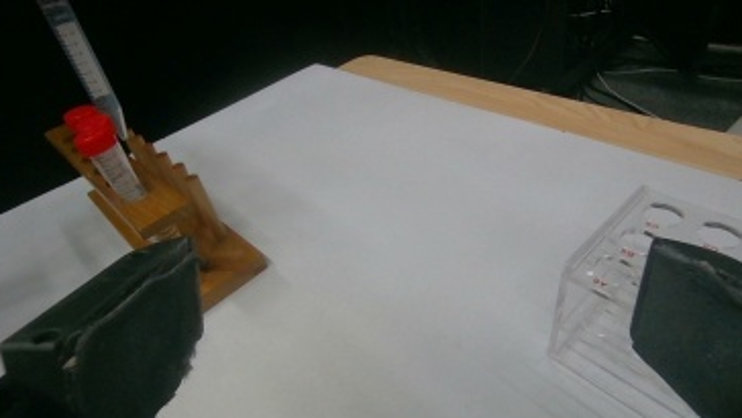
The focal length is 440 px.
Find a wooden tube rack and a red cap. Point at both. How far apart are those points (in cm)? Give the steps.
Wooden tube rack: at (174, 213), depth ~ 27.3 cm
Red cap: at (96, 131), depth ~ 26.5 cm
Offset across the image ~ 6.6 cm
Depth offset = 27.3 - 26.5 = 0.8 cm
Distance = sqrt(offset across the image**2 + depth offset**2) = sqrt(6.6**2 + 0.8**2) = 6.6 cm
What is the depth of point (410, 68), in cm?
64.3
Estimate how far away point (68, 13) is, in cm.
28.5
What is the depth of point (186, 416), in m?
0.259
